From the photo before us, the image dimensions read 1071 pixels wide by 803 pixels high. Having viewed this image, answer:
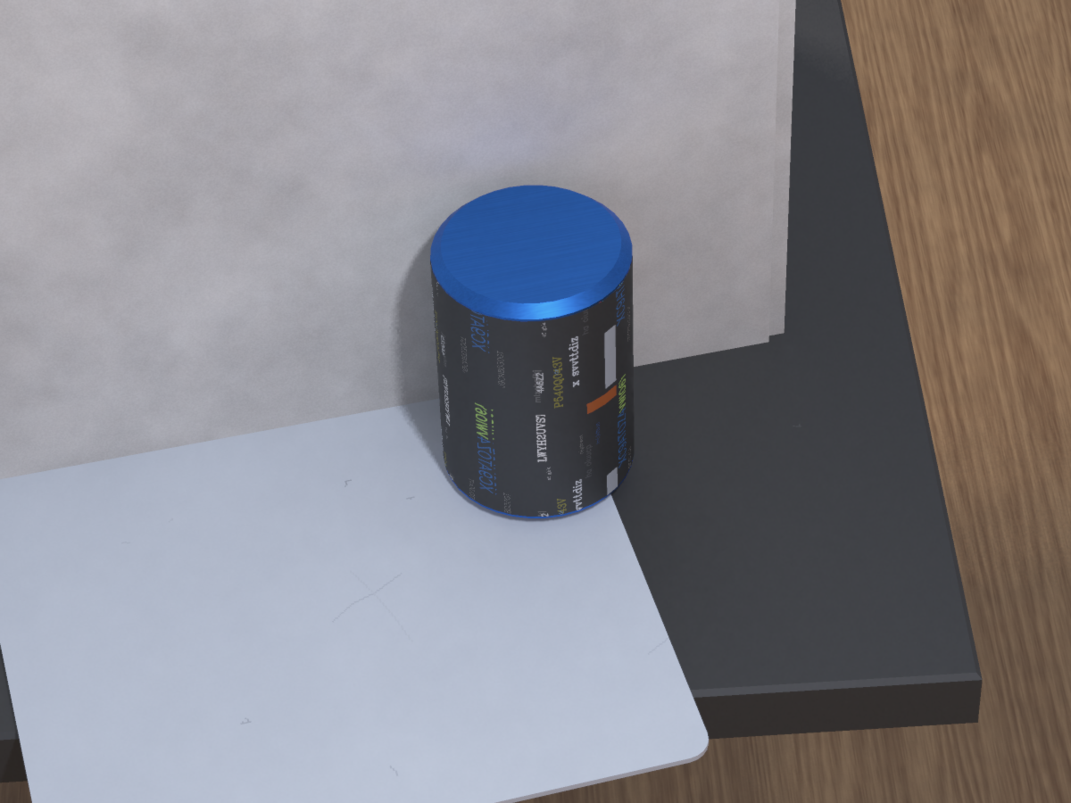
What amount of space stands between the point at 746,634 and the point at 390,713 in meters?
0.135

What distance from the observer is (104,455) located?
4.136 ft

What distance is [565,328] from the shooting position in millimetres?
1163

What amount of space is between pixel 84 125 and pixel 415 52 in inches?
4.76

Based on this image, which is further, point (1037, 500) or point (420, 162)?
point (1037, 500)

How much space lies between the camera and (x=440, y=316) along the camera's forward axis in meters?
1.185

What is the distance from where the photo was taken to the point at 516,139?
1.202m

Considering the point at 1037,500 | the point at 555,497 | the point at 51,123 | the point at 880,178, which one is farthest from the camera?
the point at 880,178

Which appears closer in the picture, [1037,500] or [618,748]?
[618,748]

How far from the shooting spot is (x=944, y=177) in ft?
8.836

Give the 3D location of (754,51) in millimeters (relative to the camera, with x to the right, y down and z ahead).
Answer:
(81, -130, 1200)

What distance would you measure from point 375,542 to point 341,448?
53mm

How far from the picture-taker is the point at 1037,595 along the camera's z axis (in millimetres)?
2350

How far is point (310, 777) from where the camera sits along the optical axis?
114.4cm

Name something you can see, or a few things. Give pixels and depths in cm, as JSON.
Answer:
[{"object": "can", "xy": [535, 350], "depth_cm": 116.7}]

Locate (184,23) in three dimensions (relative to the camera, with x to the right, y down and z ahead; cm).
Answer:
(-12.3, -13.2, 113.1)

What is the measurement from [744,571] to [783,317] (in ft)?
0.438

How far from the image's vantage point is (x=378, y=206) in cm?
120.8
